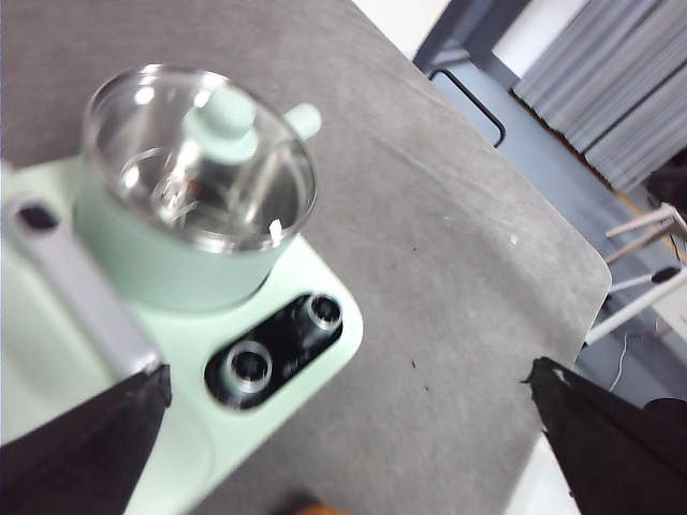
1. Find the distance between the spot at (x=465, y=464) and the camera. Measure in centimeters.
47.2 centimetres
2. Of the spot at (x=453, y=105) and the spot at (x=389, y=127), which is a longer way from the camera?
the spot at (x=453, y=105)
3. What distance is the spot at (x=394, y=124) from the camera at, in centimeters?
76.5 centimetres
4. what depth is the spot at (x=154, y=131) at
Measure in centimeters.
35.8 centimetres
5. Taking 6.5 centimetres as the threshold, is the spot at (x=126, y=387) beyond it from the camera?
yes
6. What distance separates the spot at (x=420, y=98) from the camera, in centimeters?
85.6 centimetres
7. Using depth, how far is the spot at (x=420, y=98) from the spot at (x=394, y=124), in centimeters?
12.8 centimetres
